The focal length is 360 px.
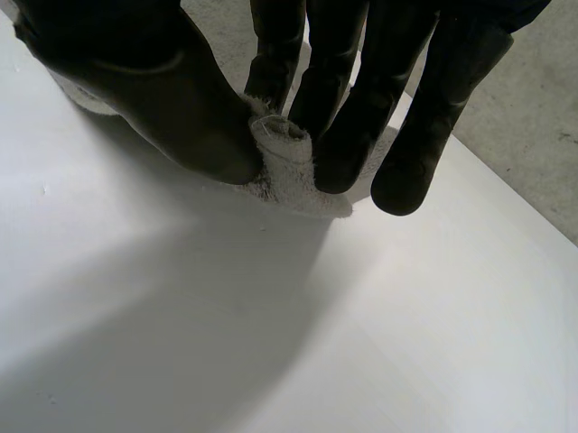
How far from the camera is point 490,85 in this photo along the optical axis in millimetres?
588

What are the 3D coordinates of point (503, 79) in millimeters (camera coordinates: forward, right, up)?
(576, 356, 219)

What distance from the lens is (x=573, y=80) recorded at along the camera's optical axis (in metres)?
0.53

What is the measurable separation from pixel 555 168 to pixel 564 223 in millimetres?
93

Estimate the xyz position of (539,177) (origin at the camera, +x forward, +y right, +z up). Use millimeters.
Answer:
(584, 421, 60)

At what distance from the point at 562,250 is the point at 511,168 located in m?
0.15

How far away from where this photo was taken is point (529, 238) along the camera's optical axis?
1.628 ft

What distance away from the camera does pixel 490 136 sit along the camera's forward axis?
609mm

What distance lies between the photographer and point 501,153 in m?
0.61

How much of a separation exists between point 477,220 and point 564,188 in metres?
0.25

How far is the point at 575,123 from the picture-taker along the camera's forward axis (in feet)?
1.77

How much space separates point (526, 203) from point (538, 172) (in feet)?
0.18

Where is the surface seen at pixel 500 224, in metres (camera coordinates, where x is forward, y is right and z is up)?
(0.479, 0.291, -0.014)

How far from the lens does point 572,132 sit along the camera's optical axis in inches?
21.41

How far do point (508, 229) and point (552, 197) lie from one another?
179 mm

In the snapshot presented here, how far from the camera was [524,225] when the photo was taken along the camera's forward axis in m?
0.52

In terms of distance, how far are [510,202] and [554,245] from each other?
0.09 meters

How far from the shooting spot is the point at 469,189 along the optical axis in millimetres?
507
